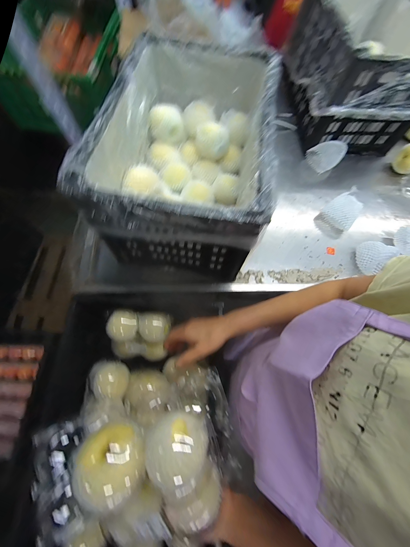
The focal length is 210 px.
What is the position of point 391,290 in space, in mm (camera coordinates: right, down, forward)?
(206, 19, 231)

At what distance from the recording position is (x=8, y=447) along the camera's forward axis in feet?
2.137

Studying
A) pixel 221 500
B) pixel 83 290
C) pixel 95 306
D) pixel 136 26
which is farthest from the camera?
pixel 136 26

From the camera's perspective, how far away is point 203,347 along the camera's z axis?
376 mm

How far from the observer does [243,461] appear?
40.3cm

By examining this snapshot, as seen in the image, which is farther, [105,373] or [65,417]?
[105,373]

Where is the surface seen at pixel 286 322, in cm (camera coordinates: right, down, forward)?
(14.0, 8.4, 36.0)

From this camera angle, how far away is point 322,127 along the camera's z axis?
737mm

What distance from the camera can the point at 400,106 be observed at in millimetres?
656

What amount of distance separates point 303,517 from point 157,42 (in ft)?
2.805

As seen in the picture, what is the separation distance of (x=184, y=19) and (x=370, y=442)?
54.92 inches

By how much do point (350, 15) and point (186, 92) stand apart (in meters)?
0.746

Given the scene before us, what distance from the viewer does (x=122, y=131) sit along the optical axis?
1.523 feet

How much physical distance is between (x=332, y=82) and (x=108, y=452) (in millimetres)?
1024

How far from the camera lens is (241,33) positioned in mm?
924

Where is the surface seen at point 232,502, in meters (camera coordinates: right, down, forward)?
(0.043, 0.360, 0.329)

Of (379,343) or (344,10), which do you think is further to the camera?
(344,10)

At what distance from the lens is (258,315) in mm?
373

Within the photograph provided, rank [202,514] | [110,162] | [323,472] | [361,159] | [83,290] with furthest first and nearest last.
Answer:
1. [361,159]
2. [83,290]
3. [110,162]
4. [202,514]
5. [323,472]

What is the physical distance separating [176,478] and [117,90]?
0.646m

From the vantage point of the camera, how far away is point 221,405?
0.441m

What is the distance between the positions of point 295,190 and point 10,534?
2.364m

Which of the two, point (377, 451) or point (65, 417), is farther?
point (65, 417)
